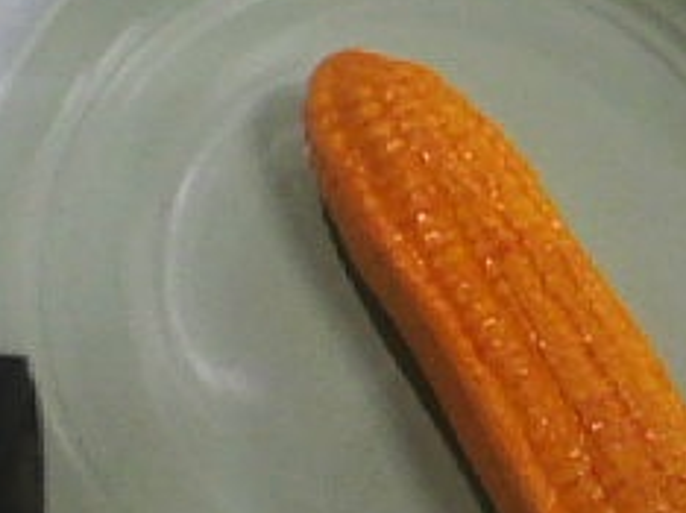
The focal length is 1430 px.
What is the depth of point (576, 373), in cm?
27.0
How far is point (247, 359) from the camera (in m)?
0.30
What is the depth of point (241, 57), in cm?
33.2
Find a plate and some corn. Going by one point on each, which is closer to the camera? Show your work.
Plate: at (256, 488), depth ≈ 28.9 cm
Corn: at (622, 508), depth ≈ 25.9 cm
Comparison: 25.9 < 28.9
Answer: corn
